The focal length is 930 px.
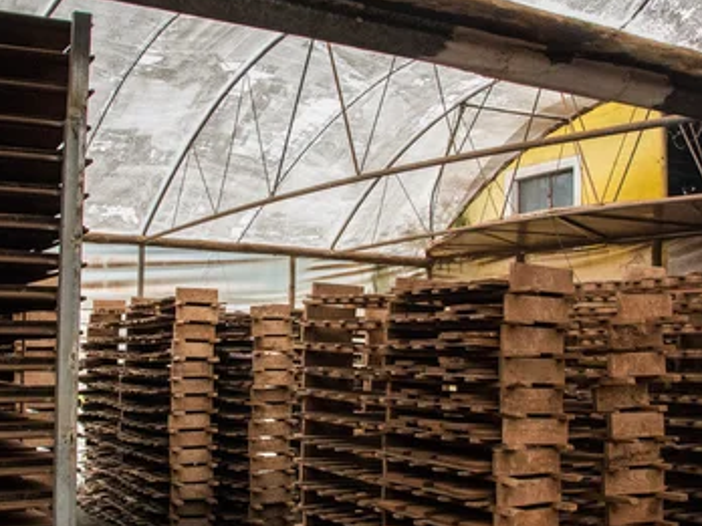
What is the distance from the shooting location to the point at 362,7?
18.8 feet

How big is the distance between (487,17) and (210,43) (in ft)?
21.8

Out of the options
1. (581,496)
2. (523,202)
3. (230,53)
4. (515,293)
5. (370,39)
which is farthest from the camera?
(523,202)

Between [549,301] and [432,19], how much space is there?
2.41 metres

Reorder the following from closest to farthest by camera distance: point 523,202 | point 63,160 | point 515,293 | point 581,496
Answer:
point 63,160
point 515,293
point 581,496
point 523,202

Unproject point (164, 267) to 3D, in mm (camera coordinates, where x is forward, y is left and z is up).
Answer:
(17020, 3444, -73)

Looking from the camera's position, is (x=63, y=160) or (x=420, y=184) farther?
(x=420, y=184)

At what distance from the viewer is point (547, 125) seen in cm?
1653

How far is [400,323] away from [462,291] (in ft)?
2.77

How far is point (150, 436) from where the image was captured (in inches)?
512

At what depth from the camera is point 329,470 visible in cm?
905

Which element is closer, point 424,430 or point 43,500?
point 43,500

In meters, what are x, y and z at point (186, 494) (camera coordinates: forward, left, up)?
(11.79, 2.09, -2.94)

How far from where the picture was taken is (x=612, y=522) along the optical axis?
7591 mm

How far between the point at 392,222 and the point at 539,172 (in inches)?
120

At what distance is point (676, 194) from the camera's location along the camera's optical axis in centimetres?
1439

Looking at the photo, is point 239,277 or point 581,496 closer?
point 581,496

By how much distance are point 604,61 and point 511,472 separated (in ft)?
10.2

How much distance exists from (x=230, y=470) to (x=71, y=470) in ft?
25.9

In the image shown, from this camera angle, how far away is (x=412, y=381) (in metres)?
8.23

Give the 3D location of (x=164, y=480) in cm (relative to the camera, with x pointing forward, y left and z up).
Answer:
(1227, 247, -288)

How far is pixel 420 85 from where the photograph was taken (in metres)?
14.1

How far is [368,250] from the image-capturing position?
18.8 meters
